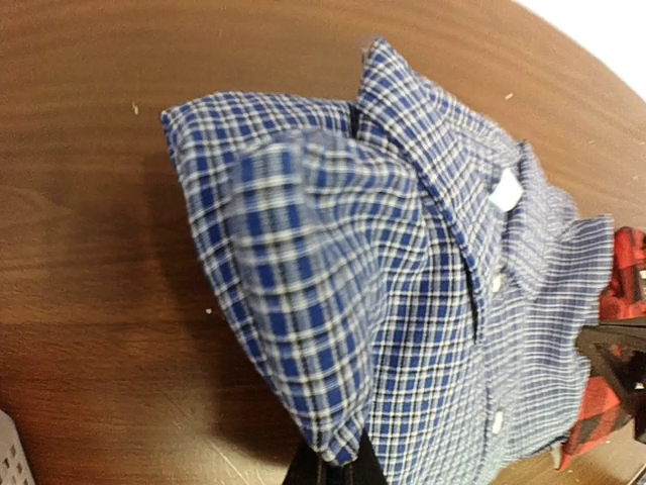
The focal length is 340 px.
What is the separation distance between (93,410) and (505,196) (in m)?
0.254

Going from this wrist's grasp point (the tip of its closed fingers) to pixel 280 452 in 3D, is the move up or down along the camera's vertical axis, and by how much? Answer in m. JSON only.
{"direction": "down", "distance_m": 0.058}

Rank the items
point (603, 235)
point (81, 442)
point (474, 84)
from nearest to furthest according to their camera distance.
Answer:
point (81, 442)
point (603, 235)
point (474, 84)

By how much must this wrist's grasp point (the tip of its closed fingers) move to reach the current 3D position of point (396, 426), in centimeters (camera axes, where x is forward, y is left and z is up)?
(2.1, -2.3, -1.2)

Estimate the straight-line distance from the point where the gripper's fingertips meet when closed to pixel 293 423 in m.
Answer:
0.089

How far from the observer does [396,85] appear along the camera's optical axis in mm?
106

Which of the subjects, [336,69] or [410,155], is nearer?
[410,155]

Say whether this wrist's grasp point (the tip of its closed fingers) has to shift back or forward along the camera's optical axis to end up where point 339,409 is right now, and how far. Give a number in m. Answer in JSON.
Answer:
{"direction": "back", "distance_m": 0.020}

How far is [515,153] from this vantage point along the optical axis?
0.631ft

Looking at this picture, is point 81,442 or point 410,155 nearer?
point 410,155

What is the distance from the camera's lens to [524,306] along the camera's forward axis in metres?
0.186

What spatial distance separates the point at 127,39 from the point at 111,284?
0.133m

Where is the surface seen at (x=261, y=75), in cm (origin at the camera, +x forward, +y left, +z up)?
(16.6, 3.8, 9.7)

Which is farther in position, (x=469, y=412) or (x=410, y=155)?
(x=469, y=412)

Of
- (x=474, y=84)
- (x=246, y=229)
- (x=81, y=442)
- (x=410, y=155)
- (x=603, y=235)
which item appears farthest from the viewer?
(x=474, y=84)

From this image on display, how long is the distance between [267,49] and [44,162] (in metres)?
0.136

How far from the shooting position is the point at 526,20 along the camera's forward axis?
251 mm

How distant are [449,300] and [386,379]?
3.7cm

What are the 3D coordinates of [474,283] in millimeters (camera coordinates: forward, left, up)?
(123, -55, -12)

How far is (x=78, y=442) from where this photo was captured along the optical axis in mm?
128

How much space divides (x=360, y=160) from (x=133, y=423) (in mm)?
166

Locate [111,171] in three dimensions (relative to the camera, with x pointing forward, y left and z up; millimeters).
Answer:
(140, 108, 40)

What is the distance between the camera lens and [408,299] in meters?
0.119

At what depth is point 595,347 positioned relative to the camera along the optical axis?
184 millimetres

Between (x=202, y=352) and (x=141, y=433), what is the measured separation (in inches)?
2.33

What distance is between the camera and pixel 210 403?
0.155m

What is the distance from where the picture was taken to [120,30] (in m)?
0.138
